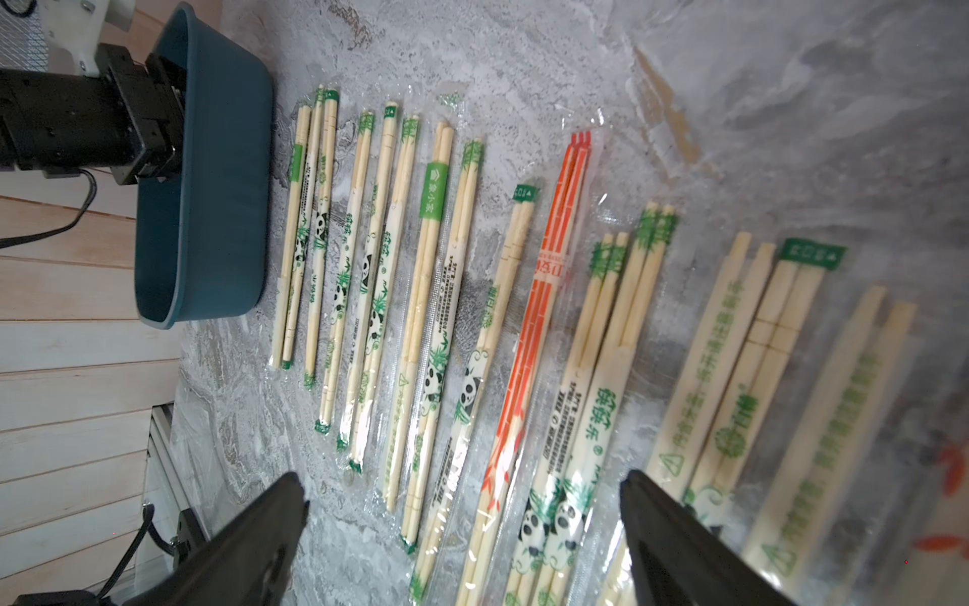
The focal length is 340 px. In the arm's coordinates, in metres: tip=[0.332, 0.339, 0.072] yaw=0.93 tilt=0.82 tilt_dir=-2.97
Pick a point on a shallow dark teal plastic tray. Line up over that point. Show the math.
Shallow dark teal plastic tray: at (200, 230)
Going straight down, the gripper lands at: (551, 442)
Gap right in the picture ≈ -0.250 m
Gap up in the picture ≈ 0.106 m
Picture right, in the arm's axes = (cos(yaw), sin(yaw)) = (cos(0.93), sin(0.93)) = (0.598, 0.802)
Picture up, in the arm's axes = (-sin(yaw), cos(yaw)) = (-0.802, 0.598)
Move = gap right × picture right + gap up × picture up = -0.250 × (0.598, 0.802) + 0.106 × (-0.802, 0.598) = (-0.235, -0.137) m
Goal = tip + move = (0.332, 0.339) + (-0.235, -0.137) = (0.097, 0.202) m
Distance to move = √((-0.235)² + (-0.137)²) = 0.272 m
Lined up before the move (within 0.02 m)? 0.272 ≥ 0.02, so no
